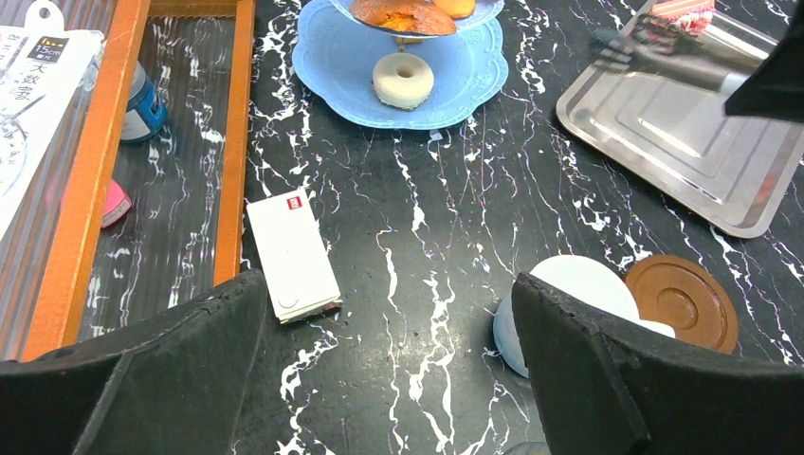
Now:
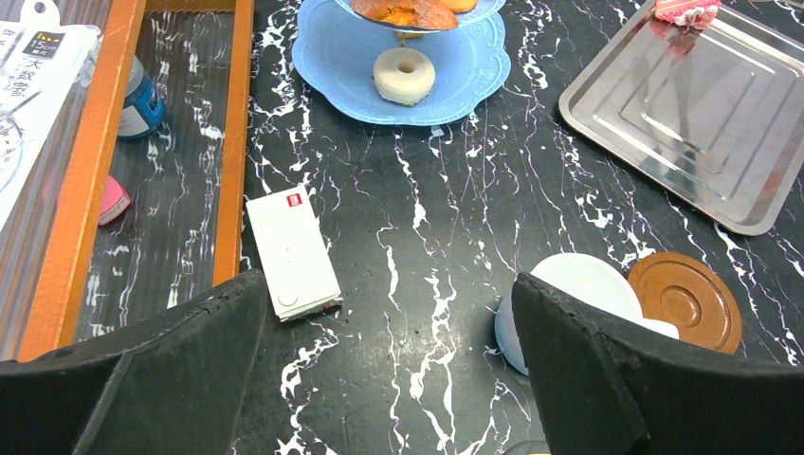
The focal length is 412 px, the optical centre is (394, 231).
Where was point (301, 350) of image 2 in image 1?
[301, 352]
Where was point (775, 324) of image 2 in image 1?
[771, 326]
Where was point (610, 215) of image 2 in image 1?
[607, 218]
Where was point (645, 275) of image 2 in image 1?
[642, 277]
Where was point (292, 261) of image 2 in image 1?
[292, 263]
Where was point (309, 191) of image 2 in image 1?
[309, 194]
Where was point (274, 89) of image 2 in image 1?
[274, 93]
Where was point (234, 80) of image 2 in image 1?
[235, 84]
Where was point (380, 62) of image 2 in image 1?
[379, 66]
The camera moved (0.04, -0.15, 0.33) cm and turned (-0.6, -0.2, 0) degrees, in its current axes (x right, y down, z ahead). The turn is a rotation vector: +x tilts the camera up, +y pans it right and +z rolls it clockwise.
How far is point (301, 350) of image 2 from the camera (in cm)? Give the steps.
Same point in image 1: (301, 352)
Lens distortion: small
Corrected for the turn = (301, 352) rotated by (0.6, 0.2, 0) degrees = (303, 347)
Shift in y = 347 - 350 = -3 px, too small to triangulate
Depth by eye ≈ 35.2 cm
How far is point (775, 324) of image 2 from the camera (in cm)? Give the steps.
Same point in image 1: (771, 326)
Lens distortion: small
Corrected for the turn = (771, 326) rotated by (0.6, 0.2, 0) degrees = (773, 322)
Shift in x = 773 - 775 = -2 px, too small to triangulate
Depth by eye ≈ 38.9 cm
